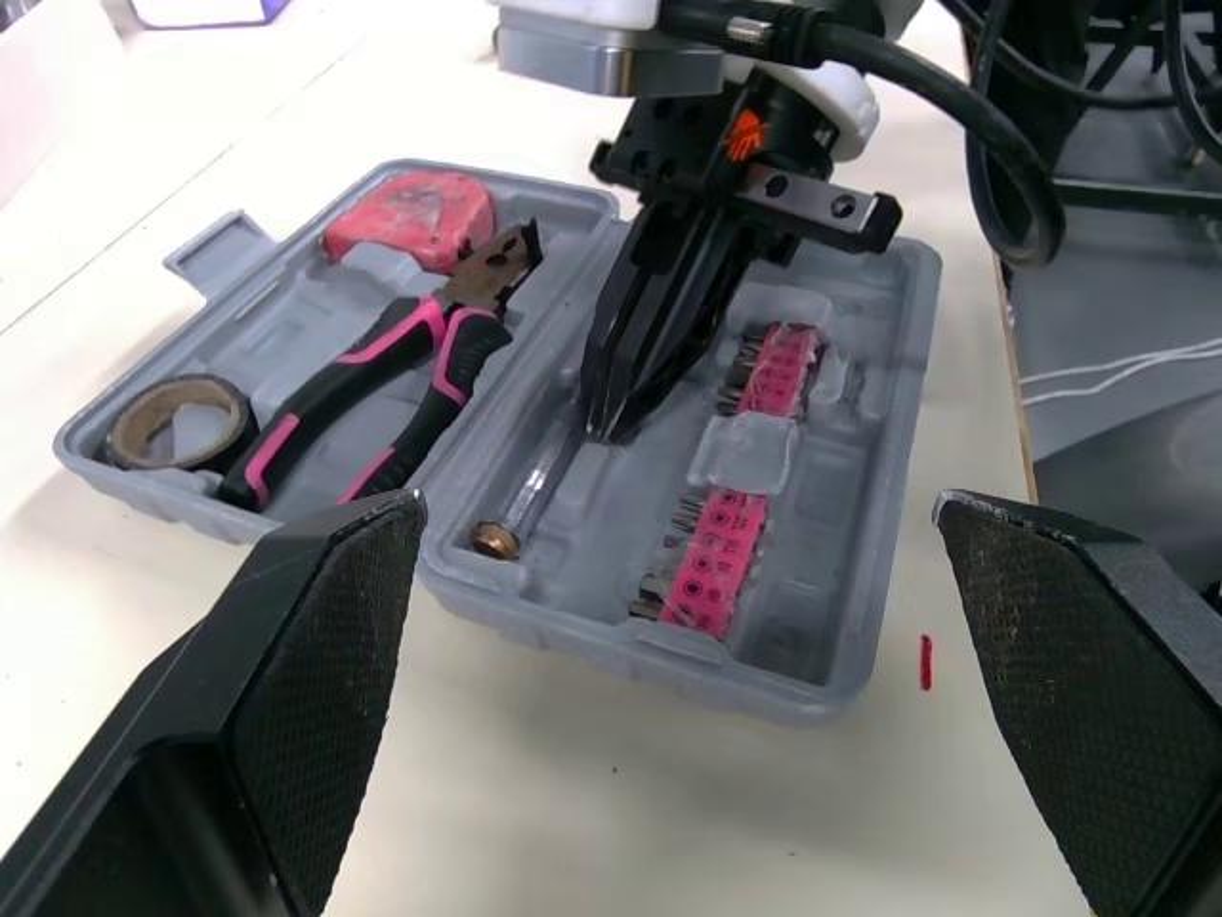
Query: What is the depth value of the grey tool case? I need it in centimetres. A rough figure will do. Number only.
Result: 19
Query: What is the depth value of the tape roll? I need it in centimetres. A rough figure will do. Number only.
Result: 24
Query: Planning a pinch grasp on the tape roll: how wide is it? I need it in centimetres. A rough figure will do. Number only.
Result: 4
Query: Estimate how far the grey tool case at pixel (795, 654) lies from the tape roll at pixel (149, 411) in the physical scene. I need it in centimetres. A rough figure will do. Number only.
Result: 21
